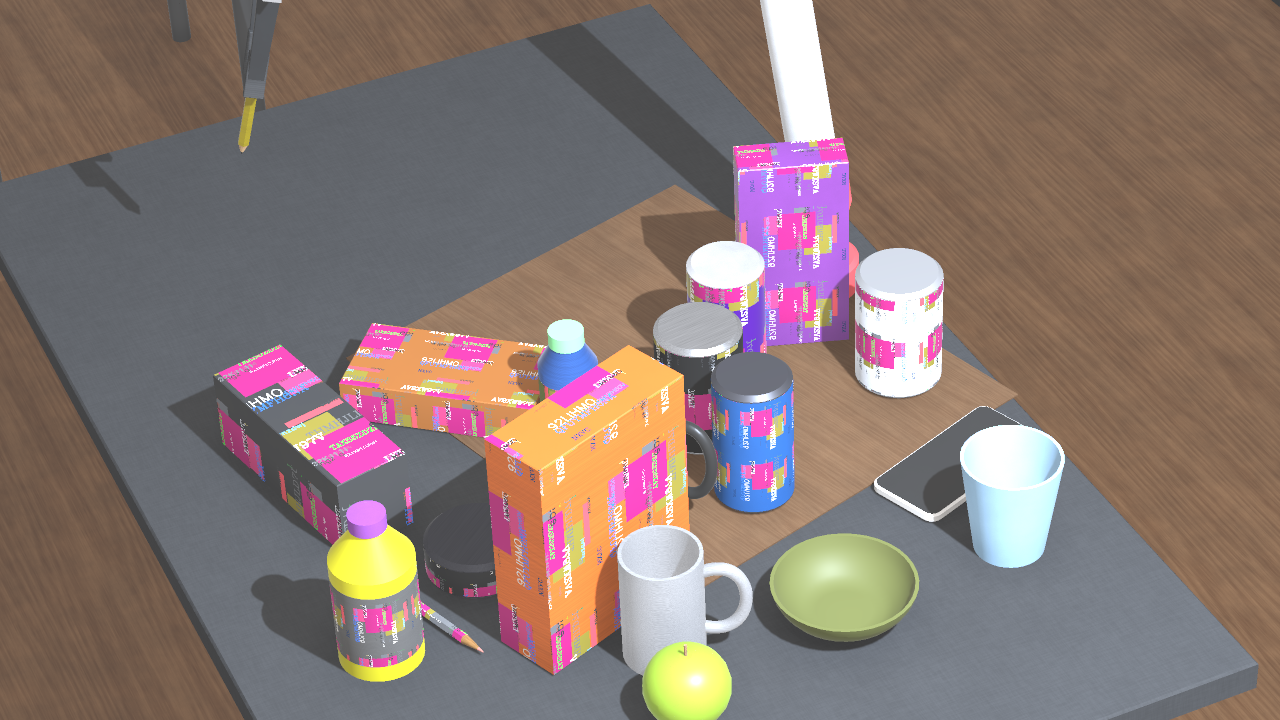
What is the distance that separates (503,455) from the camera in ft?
8.15

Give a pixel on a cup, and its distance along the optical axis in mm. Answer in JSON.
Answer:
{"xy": [1011, 492], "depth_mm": 2604}

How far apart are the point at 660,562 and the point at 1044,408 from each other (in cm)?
170.7

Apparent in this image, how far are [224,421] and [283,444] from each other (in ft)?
0.35

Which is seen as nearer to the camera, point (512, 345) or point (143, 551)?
point (512, 345)

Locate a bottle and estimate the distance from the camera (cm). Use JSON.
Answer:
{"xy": [375, 597], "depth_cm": 253.6}

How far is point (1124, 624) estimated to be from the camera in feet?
8.56

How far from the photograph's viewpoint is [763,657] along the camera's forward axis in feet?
8.51

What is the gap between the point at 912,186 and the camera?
4623 mm

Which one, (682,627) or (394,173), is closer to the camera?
(682,627)

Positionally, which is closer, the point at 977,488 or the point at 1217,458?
the point at 977,488

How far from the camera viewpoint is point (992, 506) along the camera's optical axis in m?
2.62

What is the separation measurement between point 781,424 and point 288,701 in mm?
451

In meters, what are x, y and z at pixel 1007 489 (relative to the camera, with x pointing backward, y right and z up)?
(-2.603, 0.286, -0.101)

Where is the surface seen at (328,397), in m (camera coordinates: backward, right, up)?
(-2.755, -0.257, -0.031)

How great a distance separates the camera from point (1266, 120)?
4.72 meters

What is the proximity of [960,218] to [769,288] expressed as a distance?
5.653 ft

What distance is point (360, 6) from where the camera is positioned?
506.1 centimetres

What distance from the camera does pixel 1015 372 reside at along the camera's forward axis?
428.0 centimetres
